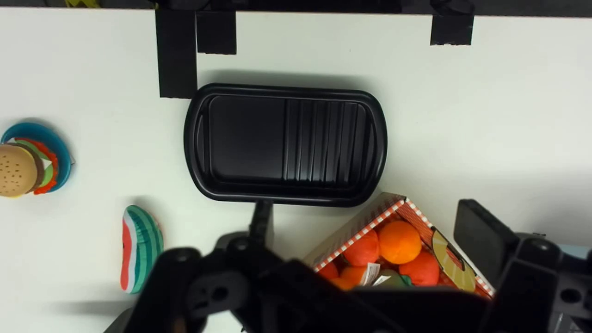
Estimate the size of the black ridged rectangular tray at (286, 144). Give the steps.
Physical size ≈ 25.7 cm
Opposite edges: (184, 140), (385, 150)
Size in pixels = √((385 − 184)² + (150 − 140)²) = 201 px
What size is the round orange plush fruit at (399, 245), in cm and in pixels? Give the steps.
Physical size ≈ 5.5 cm
Opposite edges: (397, 220), (402, 263)
Size in pixels = √((402 − 397)² + (263 − 220)²) = 43 px
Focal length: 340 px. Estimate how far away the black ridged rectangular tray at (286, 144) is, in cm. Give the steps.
Distance = focal length × physical size ÷ size in pixels = 340 × 25.7 ÷ 201 = 43.5 cm
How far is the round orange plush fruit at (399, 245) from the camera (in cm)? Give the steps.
Distance = focal length × physical size ÷ size in pixels = 340 × 5.5 ÷ 43 = 43.5 cm
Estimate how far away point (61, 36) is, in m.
0.424
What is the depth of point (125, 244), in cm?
46.4
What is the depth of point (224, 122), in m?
0.444
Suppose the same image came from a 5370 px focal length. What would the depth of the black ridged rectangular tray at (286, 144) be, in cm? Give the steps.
Distance = focal length × physical size ÷ size in pixels = 5370 × 25.7 ÷ 201 = 686.6 cm
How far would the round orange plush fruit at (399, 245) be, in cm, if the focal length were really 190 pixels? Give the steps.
Distance = focal length × physical size ÷ size in pixels = 190 × 5.5 ÷ 43 = 24.3 cm
